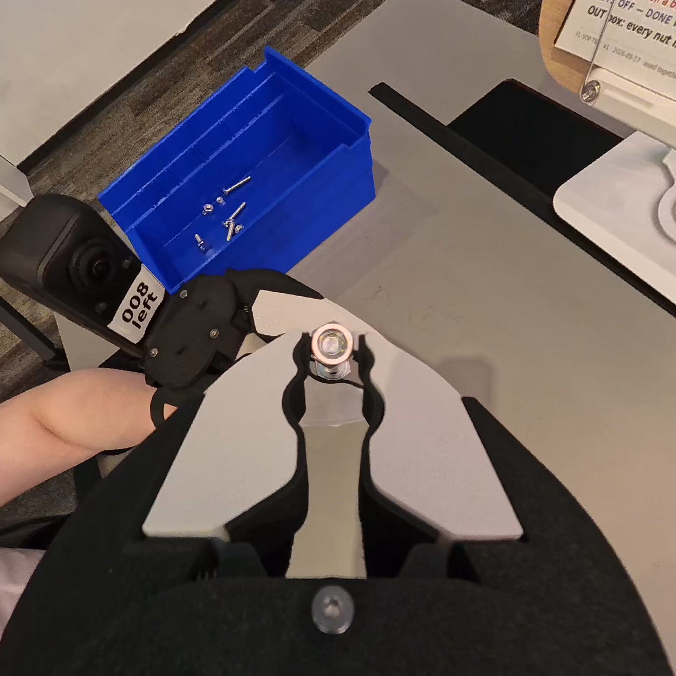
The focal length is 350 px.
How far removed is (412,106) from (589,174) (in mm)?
239

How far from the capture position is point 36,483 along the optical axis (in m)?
0.37

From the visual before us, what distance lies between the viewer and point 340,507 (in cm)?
32.9

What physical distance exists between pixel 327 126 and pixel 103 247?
36.4 centimetres

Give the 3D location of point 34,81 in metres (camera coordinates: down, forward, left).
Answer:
(-1.376, 2.029, 1.644)

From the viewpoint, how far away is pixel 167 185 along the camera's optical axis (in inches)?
19.25

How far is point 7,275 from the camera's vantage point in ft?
0.46

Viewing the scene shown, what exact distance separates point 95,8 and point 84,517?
2.87 metres

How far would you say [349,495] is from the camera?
1.085 feet

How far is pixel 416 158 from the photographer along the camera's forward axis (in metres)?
0.46

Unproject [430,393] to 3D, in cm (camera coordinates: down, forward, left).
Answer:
(1.6, 9.5, -2.5)

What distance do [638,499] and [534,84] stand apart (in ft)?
1.51

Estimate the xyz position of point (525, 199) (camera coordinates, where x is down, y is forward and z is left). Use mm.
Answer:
(-145, 393, -201)

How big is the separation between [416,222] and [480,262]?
0.299ft

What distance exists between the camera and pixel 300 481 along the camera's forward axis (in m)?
0.07

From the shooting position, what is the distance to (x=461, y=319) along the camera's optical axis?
364 millimetres

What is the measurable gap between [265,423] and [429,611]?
5.1 centimetres

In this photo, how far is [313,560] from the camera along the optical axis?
317mm
